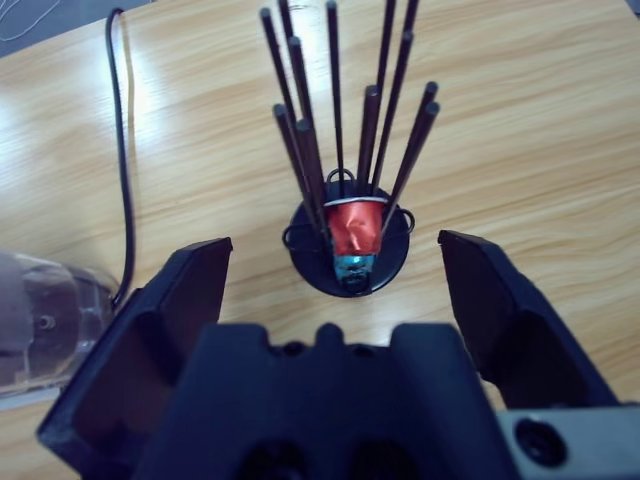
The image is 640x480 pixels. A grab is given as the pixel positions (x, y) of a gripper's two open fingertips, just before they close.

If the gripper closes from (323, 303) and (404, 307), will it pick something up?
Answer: No

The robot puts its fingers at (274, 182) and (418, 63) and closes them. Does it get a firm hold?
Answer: Yes

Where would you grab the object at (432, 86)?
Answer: [[259, 152], [456, 166]]

